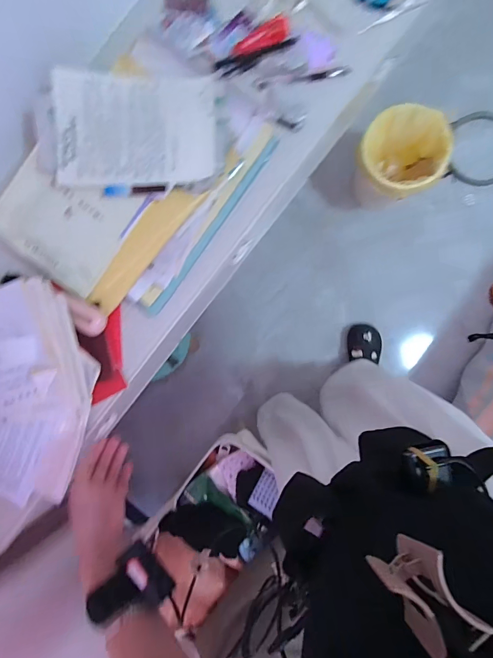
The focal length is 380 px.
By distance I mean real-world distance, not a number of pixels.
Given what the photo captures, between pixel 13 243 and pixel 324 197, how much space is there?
1010 millimetres

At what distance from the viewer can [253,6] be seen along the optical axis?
655 mm

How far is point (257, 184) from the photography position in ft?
2.155

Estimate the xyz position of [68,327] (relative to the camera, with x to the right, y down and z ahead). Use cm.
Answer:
(-27.1, -0.2, 57.4)

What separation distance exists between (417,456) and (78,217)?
58.9 cm

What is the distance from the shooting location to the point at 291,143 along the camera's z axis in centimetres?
65.2

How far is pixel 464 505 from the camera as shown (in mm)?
367

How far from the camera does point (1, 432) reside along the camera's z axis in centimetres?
61.9

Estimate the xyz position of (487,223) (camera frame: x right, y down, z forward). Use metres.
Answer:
(1.001, -0.437, 1.584)

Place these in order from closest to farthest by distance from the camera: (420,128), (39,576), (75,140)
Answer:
(75,140) < (39,576) < (420,128)

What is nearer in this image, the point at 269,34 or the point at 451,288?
the point at 269,34

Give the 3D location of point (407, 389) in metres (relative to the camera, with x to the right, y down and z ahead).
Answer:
(0.316, 0.120, 0.737)

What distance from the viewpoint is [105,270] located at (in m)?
0.610

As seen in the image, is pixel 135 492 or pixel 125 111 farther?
pixel 135 492

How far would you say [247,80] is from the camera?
2.145 ft

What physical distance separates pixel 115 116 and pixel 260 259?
73.7cm

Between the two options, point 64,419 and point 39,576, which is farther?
point 39,576

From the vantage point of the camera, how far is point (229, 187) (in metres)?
0.623

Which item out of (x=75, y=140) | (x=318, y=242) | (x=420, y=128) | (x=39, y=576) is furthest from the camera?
(x=318, y=242)

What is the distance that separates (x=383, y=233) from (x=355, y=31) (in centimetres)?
85.4

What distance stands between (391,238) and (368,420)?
95.5cm

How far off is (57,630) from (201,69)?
1.026 metres

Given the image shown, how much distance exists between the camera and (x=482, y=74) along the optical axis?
5.289 ft
